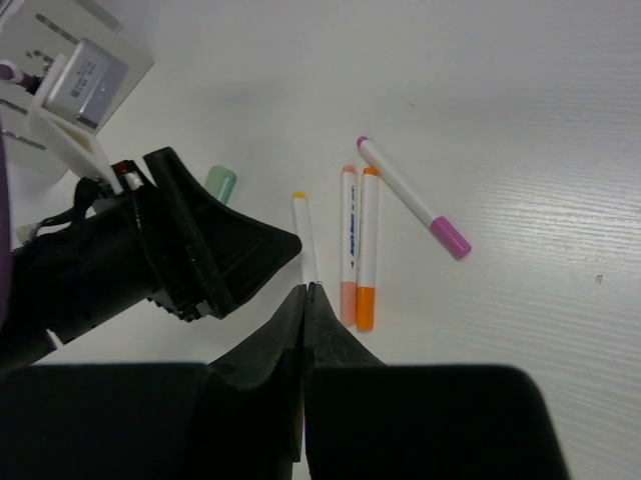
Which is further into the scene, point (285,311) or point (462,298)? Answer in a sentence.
Point (462,298), it's more distant.
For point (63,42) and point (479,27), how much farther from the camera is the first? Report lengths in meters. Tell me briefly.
By about 0.090 m.
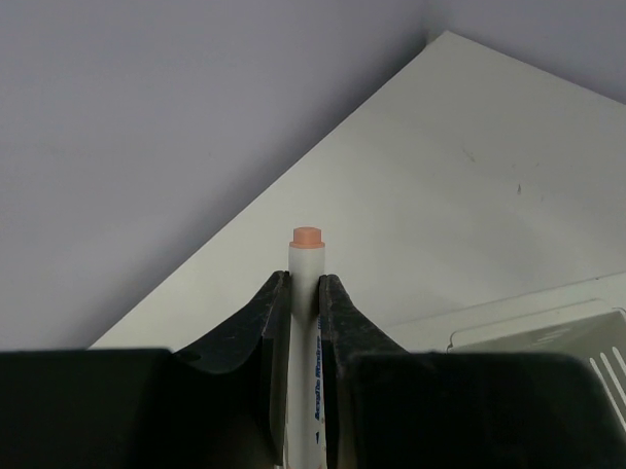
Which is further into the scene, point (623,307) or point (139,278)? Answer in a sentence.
Point (139,278), it's more distant.
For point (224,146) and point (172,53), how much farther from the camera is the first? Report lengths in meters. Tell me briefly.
By about 0.079 m.
